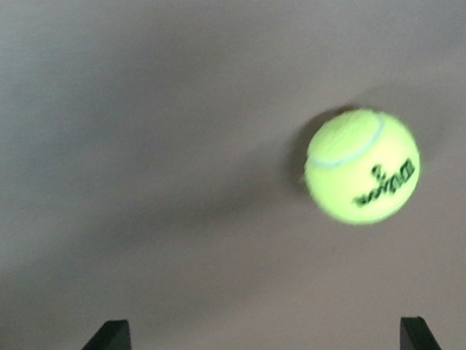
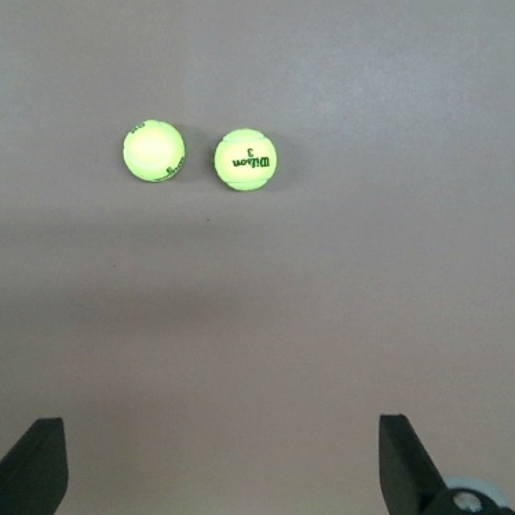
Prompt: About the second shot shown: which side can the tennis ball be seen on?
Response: left

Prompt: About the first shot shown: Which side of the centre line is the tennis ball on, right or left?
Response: right

